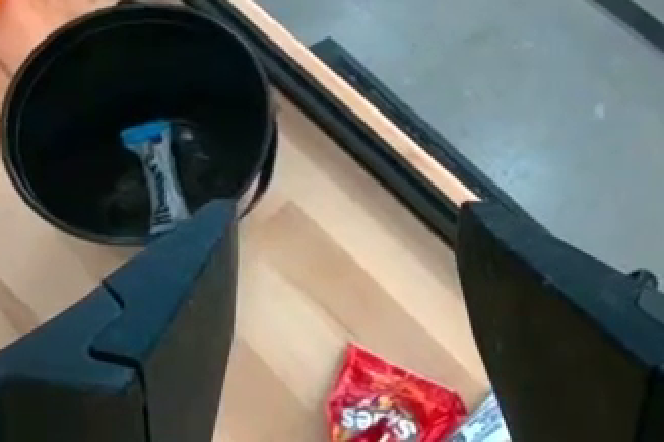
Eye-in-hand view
To be level with the red candy @ (394, 412), the gripper must still advance 8.2 inches.
Aligning the TCP with the red candy @ (394, 412) requires a shift to the right.
Seen from the wrist camera, the red candy @ (394, 412) sits off the gripper axis vertically, at 9.4 inches down.
